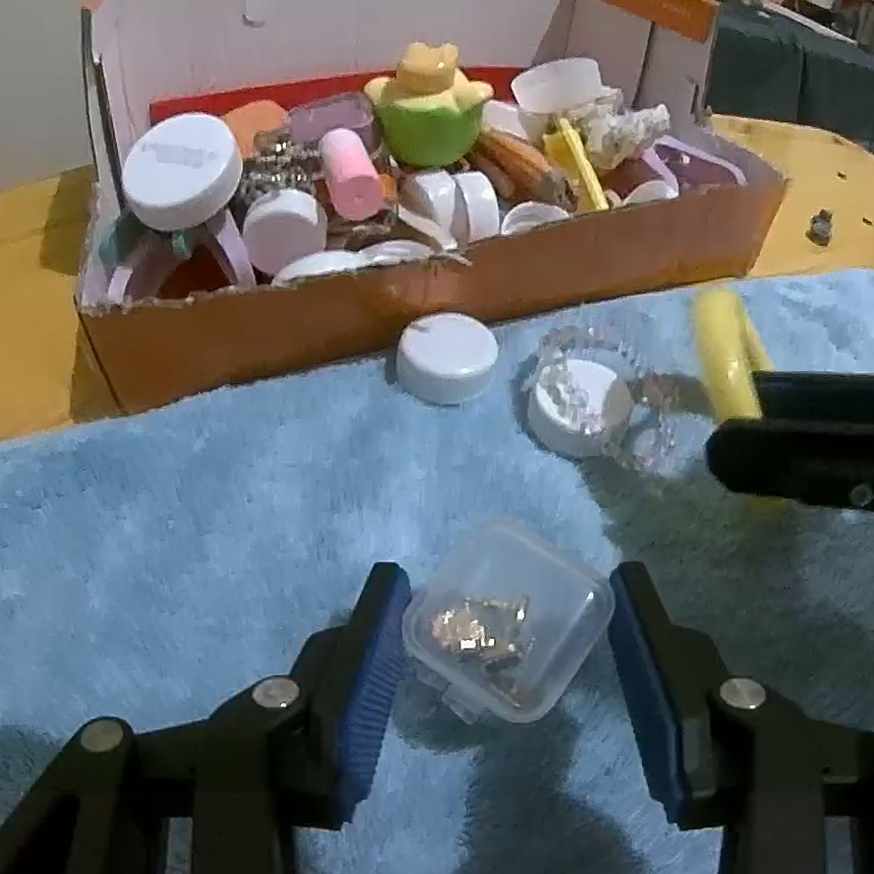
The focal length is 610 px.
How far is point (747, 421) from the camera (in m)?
0.133
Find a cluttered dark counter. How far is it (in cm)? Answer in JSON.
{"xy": [822, 64], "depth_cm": 69.8}
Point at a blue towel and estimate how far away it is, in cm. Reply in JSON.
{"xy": [108, 580], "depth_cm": 13.2}
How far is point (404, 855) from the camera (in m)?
0.104
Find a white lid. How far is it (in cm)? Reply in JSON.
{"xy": [586, 401], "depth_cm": 17.9}
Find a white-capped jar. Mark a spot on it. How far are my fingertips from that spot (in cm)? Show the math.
Where the fingertips would meet: pixel (506, 582), depth ≈ 13.1 cm
White-capped jar: pixel (446, 355), depth ≈ 18.4 cm
Ahead = object depth - fingertip depth = 18.4 - 13.1 = 5.3 cm
Right of the fingertips ≈ -1.8 cm
Down from the fingertips ≈ -5.6 cm
Straight-line distance = √(ahead² + right² + down²) = √(5.3² + (-1.8)² + (-5.6)²) = 7.9 cm
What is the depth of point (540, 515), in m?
0.167
